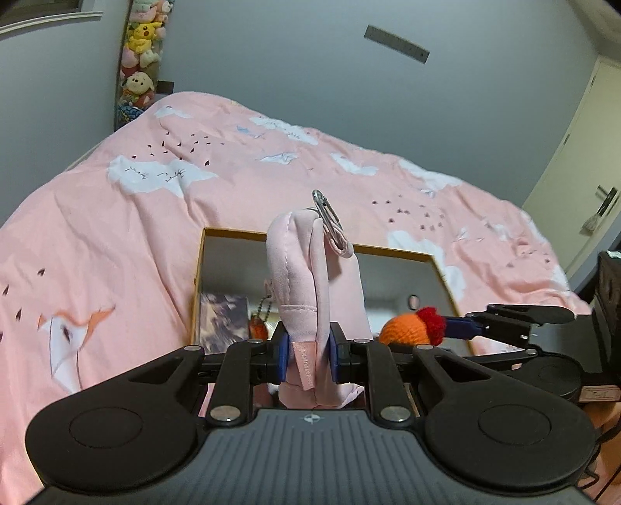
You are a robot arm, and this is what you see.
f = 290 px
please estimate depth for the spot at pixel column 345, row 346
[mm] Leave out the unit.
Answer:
106
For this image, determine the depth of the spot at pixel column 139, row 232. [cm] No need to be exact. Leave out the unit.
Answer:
31
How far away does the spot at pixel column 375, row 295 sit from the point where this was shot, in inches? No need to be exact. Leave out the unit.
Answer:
15
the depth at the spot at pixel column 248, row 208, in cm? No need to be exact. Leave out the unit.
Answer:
37
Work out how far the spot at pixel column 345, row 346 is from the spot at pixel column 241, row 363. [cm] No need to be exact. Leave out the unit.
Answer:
4
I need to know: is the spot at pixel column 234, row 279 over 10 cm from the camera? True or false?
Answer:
true
